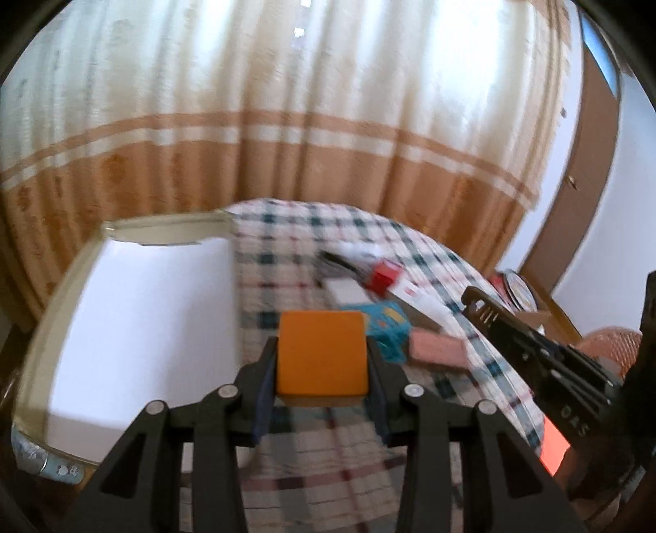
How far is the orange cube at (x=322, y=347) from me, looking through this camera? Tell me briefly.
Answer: Looking through the camera, the orange cube at (x=322, y=347) is about 10.2 cm away.
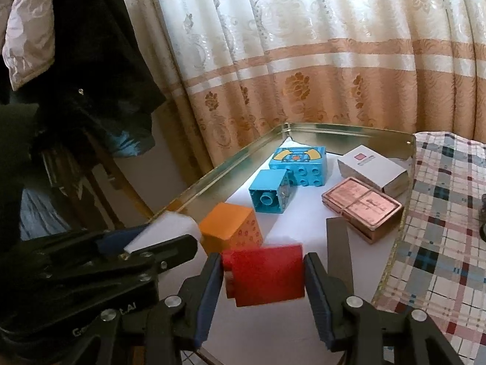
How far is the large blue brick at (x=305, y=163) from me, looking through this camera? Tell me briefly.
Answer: Looking through the camera, the large blue brick at (x=305, y=163) is about 24.0 cm away.
